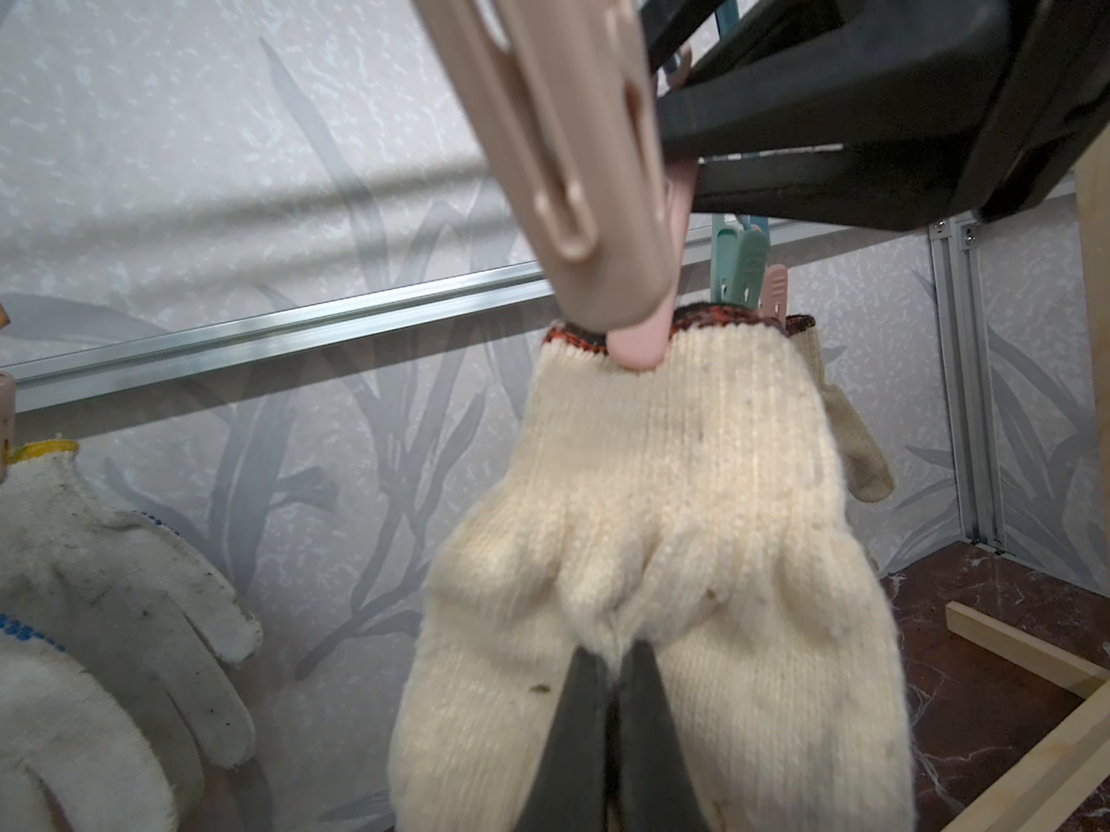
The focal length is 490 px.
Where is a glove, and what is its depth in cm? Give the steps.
Position in the image: (660, 528)
Opposite edges: (431, 568), (870, 568)
Apparent size = 870 - 431 = 439 px
Physical size ~ 8.4 cm
Distance = focal length * physical size / apparent size = 490 * 8.4 / 439 = 9.4 cm
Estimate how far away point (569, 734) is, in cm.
7.1
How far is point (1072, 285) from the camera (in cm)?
49.6
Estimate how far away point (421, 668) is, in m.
0.099
